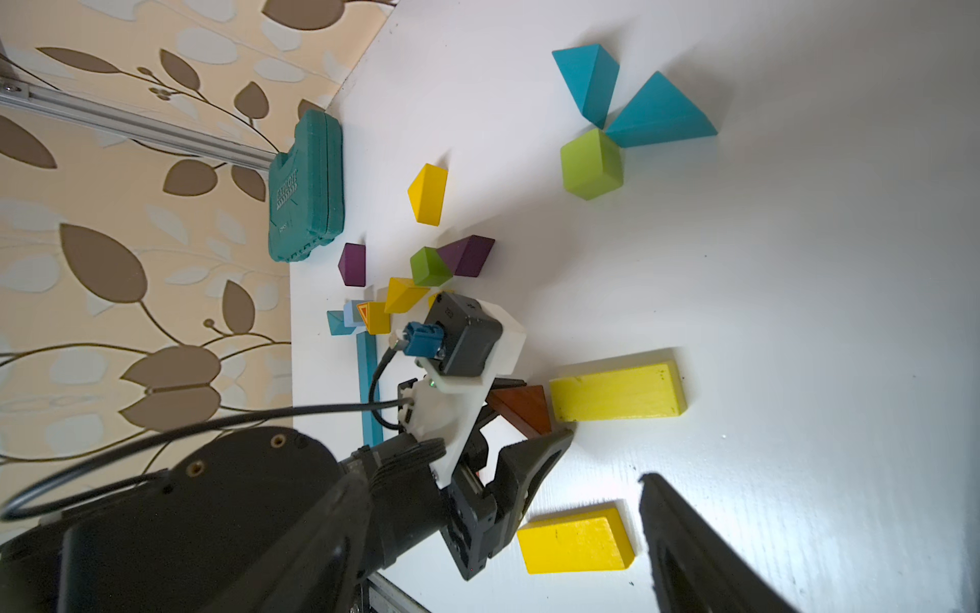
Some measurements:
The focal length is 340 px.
Width-wise, the green cube comes in at 39 millimetres.
The brown wedge has a depth from the camera of 261 millimetres.
The green cube lies at roughly 221 millimetres from the camera.
The distance separating the green cube at column 590, row 163 and the brown wedge at column 522, row 406 is roughly 167 millimetres.
